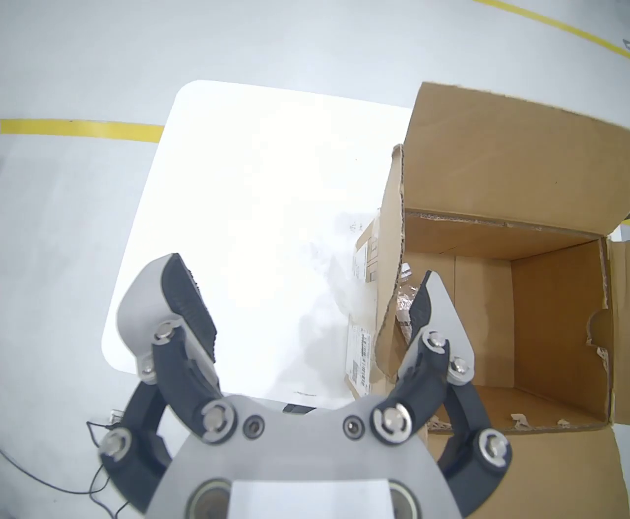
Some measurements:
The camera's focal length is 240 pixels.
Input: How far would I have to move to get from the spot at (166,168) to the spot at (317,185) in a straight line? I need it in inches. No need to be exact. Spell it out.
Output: twelve inches
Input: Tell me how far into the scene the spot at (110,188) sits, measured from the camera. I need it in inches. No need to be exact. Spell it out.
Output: forty-three inches
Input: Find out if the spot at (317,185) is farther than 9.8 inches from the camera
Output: yes
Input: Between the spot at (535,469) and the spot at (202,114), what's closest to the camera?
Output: the spot at (535,469)
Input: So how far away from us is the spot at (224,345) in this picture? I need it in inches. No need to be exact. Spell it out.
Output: fifteen inches
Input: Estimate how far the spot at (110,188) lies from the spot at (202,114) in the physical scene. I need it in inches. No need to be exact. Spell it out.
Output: thirty-eight inches
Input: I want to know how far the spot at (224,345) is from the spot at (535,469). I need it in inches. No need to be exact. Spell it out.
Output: sixteen inches
